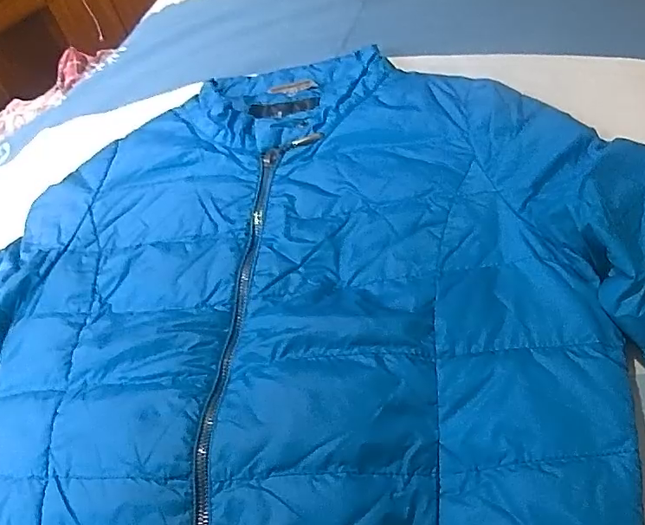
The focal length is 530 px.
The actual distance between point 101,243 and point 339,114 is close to 9 inches.
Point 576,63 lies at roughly 17 inches from the camera.
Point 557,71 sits 17 inches from the camera.
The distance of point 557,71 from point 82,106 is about 21 inches.
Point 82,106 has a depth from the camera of 24 inches.
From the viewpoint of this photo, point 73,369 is 13 inches away.
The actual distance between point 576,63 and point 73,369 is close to 19 inches.
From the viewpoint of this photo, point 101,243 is 16 inches away.
